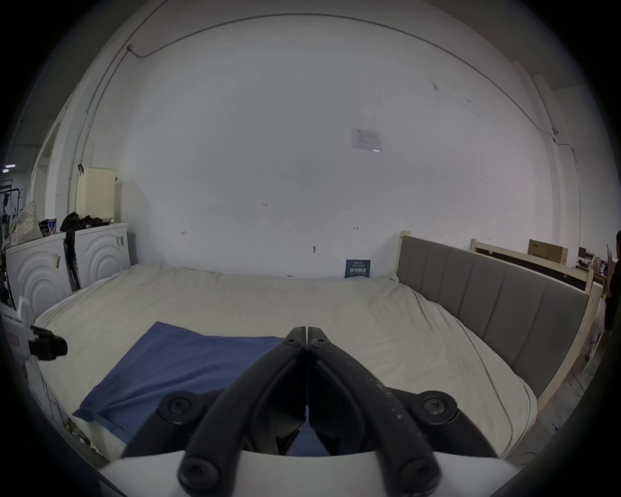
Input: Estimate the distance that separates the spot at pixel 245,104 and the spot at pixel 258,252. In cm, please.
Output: My estimate is 110.9 centimetres.
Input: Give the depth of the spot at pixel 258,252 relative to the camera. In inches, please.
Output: It's roughly 47.8 inches from the lens.
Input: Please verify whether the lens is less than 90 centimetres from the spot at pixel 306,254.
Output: no
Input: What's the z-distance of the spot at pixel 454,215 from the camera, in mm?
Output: About 1220 millimetres from the camera.
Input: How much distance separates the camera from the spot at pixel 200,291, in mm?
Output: It's 811 millimetres away.
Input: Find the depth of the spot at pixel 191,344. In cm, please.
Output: About 43.6 centimetres from the camera.
